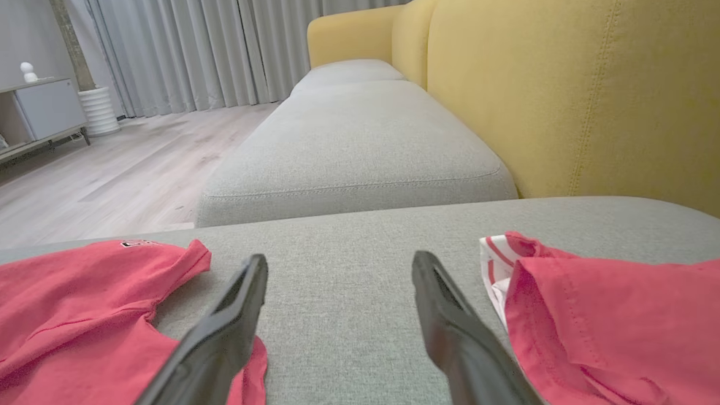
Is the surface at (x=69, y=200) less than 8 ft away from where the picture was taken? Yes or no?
yes
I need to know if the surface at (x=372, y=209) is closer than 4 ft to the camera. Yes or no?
yes
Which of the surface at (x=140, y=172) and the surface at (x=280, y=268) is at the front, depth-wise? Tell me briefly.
The surface at (x=280, y=268) is the nearer one.
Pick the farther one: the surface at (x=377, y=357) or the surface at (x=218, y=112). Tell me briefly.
That would be the surface at (x=218, y=112).
